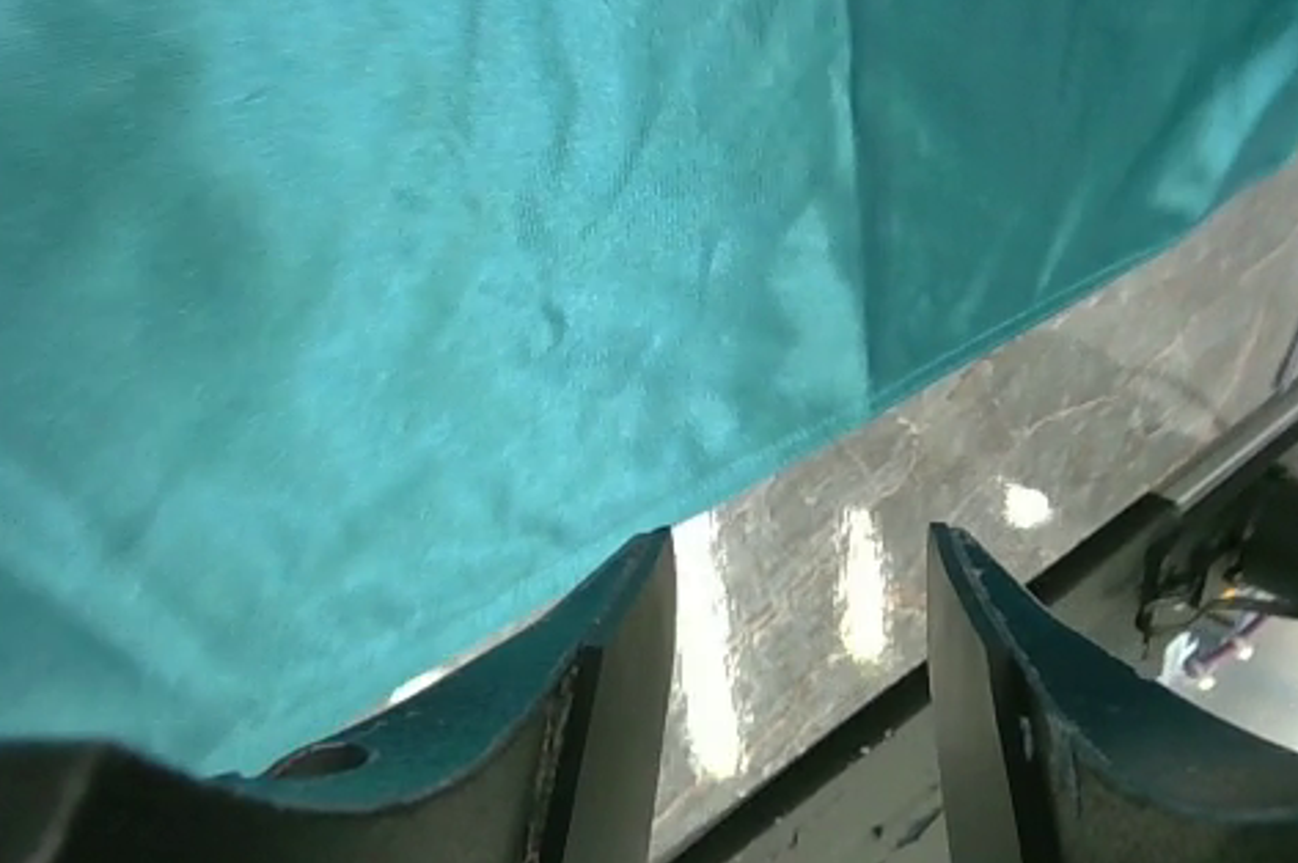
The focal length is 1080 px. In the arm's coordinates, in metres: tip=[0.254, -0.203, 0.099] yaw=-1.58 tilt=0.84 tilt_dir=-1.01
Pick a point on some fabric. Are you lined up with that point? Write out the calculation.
Fabric: at (455, 158)
Going straight down, the gripper lands at: (463, 352)
Error right in the picture ≈ 0.005 m
Error up in the picture ≈ 0.038 m
Picture right, in the arm's axes = (cos(yaw), sin(yaw)) = (cos(-1.58), sin(-1.58)) = (-0.009, -1.000)
Picture up, in the arm's axes = (-sin(yaw), cos(yaw)) = (1.000, -0.009)
Move = error right × picture right + error up × picture up = 0.005 × (-0.009, -1.000) + 0.038 × (1.000, -0.009) = (0.038, -0.005) m
Goal = tip + move = (0.254, -0.203) + (0.038, -0.005) = (0.292, -0.208) m
Length of the move = √(0.038² + (-0.005)²) = 0.038 m
Lined up (within 0.02 m)? 0.038 ≥ 0.02, so no
